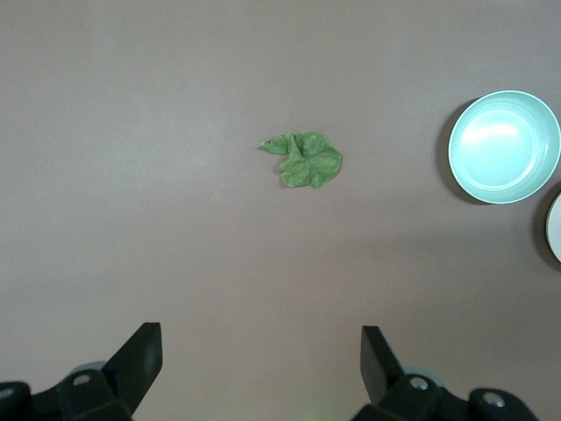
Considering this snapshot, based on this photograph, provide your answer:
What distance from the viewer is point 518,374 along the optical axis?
2.240 feet

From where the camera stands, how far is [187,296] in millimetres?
673

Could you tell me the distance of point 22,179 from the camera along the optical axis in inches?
25.33

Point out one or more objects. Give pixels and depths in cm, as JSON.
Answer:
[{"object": "empty mint-green plate", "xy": [503, 146], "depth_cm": 61.8}, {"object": "lettuce", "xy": [305, 160], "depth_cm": 61.3}]

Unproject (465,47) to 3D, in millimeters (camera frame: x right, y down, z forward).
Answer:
(326, -297, 601)

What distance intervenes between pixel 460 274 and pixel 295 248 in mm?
325

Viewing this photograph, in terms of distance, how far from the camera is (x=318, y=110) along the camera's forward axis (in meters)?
0.619

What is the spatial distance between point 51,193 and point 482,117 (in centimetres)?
81.8

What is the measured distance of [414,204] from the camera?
64.1 cm

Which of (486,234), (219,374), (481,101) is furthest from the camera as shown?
(219,374)

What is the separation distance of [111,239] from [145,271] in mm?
90

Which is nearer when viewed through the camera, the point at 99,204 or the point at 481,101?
the point at 481,101

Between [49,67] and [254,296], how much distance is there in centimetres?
57.0

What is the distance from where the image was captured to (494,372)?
683 mm

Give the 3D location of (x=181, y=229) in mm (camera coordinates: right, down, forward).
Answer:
(-197, 29, 653)

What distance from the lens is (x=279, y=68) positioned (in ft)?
2.002

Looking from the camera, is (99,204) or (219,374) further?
(219,374)

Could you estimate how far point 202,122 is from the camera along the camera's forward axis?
0.625 metres
